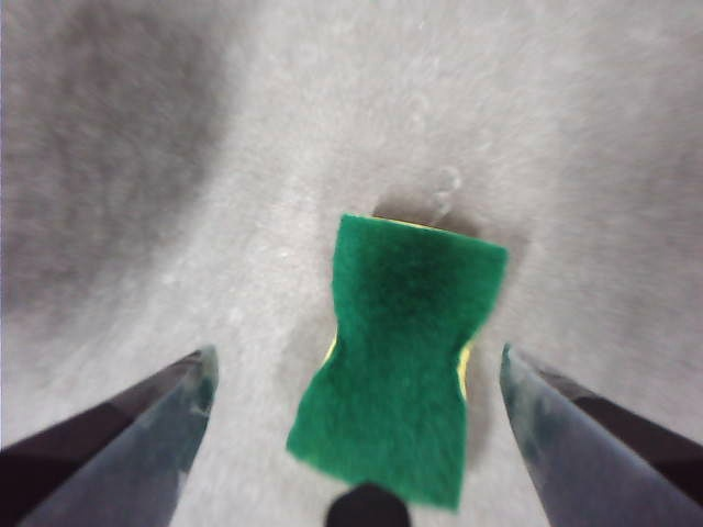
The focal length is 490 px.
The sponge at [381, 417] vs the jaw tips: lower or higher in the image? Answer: lower
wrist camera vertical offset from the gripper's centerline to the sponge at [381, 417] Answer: down by 0.049 meters
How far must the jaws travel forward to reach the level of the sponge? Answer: 0.037 meters
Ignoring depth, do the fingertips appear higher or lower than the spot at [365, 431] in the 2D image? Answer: higher
